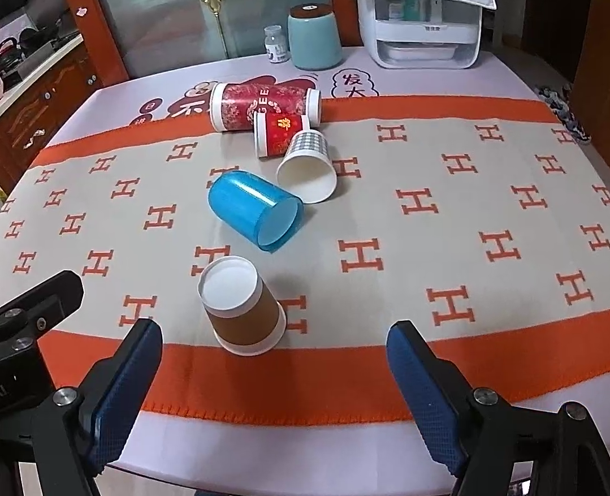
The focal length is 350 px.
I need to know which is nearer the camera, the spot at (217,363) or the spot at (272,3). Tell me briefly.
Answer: The spot at (217,363), I think.
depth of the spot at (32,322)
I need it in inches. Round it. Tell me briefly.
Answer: 4 inches or so.
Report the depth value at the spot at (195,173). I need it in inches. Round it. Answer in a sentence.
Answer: It's about 20 inches away.
